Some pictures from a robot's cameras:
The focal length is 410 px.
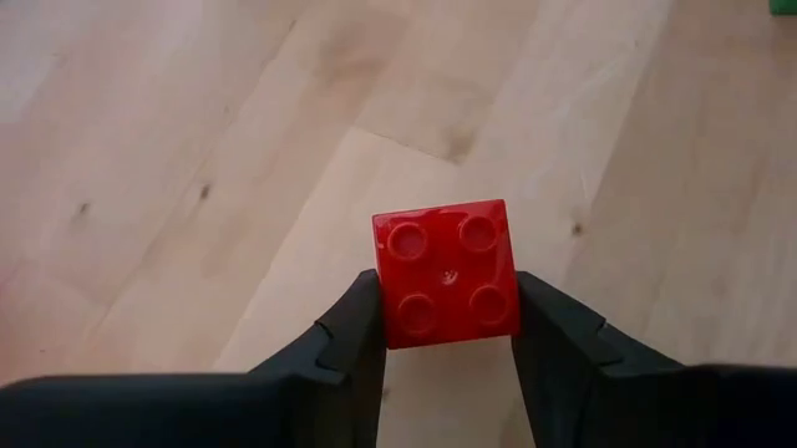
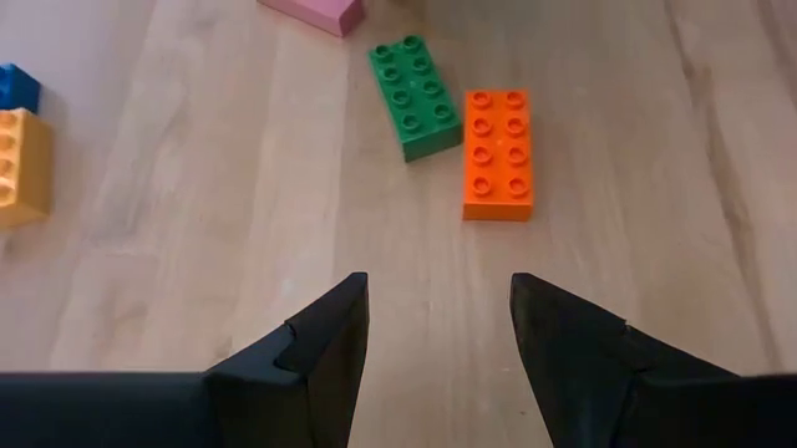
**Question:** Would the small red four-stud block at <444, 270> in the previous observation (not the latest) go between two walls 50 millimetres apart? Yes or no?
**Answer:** yes

